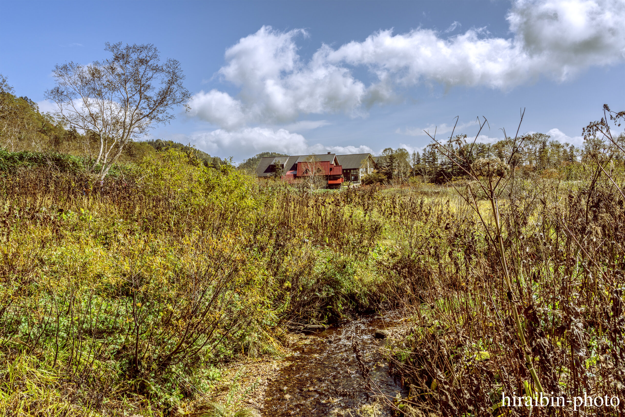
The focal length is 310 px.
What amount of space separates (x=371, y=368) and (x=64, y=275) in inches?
149

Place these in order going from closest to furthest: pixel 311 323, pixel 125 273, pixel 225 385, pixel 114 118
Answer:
pixel 225 385 → pixel 125 273 → pixel 311 323 → pixel 114 118

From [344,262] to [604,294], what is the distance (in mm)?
4231

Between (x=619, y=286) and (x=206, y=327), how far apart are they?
320 centimetres

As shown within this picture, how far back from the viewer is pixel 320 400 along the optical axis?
3.07 m

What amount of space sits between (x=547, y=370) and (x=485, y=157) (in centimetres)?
92

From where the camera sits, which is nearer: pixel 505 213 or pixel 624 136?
pixel 624 136

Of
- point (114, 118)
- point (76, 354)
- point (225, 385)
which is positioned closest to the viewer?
point (76, 354)

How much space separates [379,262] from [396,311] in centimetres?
145

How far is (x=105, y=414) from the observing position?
228cm

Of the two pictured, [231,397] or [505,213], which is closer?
[231,397]

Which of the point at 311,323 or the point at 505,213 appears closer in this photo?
the point at 505,213

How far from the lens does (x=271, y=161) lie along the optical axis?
5431cm

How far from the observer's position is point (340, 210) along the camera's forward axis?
805 cm

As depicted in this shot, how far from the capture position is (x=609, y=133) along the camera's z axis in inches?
72.9

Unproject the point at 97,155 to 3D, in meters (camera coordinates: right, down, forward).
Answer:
(-15.96, -3.97, 22.88)

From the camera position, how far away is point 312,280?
16.5 feet

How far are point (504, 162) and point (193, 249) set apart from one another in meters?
3.38

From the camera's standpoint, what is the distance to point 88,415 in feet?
7.26

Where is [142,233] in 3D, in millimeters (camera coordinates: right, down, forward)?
(-2918, 435, 5285)

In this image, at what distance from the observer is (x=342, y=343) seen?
4.21 m

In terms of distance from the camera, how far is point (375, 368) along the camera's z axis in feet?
11.4

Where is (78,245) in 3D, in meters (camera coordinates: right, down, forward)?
(-3.25, 0.52, 4.29)
